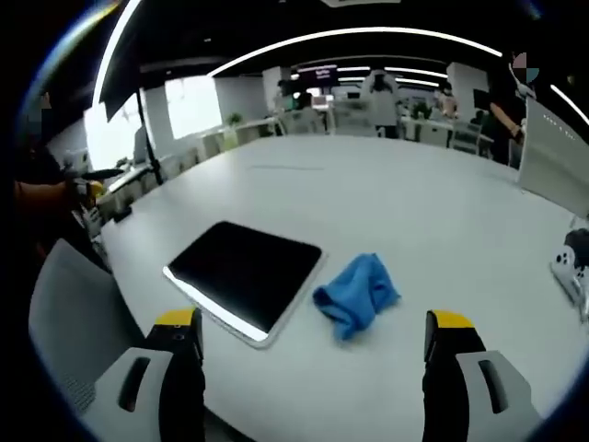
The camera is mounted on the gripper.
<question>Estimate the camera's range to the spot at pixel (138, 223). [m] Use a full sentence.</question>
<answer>The z-distance from the camera to the spot at pixel (138, 223) is 0.436 metres.</answer>
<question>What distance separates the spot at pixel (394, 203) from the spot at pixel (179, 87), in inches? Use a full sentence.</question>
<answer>The distance from the spot at pixel (394, 203) to the spot at pixel (179, 87) is 234.2 inches.</answer>
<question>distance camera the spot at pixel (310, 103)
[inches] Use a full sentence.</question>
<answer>The z-distance from the camera to the spot at pixel (310, 103) is 86.5 inches.</answer>
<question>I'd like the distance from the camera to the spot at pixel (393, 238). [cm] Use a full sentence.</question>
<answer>The camera sees the spot at pixel (393, 238) at a depth of 28.4 centimetres.</answer>
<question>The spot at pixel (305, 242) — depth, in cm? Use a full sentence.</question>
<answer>The spot at pixel (305, 242) sits 30.0 centimetres from the camera.</answer>
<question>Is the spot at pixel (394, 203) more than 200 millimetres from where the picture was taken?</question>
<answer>Yes.</answer>
